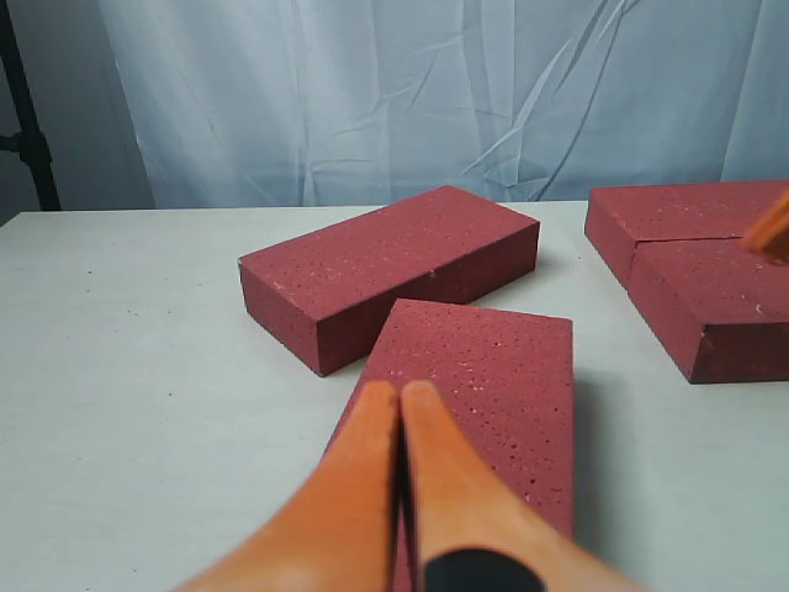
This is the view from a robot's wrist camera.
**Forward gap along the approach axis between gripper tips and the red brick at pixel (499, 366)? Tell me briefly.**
Looks like 8.5 in.

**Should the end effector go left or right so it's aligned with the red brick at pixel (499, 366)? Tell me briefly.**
Right, that's it.

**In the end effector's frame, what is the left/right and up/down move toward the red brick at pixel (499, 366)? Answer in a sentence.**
The gripper should go 2.4 in right and 4.3 in down.

